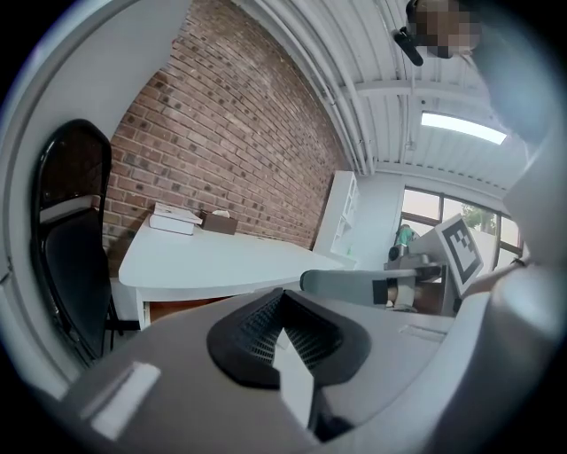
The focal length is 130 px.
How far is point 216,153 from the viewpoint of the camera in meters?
0.718

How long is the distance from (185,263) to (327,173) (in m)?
2.009

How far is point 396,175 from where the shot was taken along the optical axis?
8.254ft

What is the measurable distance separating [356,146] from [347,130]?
0.356 metres

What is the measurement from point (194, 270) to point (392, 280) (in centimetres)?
34.5

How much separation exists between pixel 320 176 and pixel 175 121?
163.9 centimetres

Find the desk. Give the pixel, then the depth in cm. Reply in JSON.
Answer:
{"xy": [221, 262], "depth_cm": 37.6}

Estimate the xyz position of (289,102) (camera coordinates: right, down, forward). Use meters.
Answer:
(0.048, -1.178, 1.012)

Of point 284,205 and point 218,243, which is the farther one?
point 284,205

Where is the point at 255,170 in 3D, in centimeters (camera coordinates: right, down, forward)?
(-21.8, -41.7, 96.5)

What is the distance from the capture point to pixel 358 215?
2.761 m

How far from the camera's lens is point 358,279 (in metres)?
0.098

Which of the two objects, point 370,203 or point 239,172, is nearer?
point 239,172

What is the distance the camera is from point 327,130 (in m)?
1.626

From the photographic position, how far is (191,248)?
0.371 metres

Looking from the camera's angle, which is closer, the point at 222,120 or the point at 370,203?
the point at 222,120

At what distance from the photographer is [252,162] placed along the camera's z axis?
925 millimetres

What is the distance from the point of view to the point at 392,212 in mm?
2436
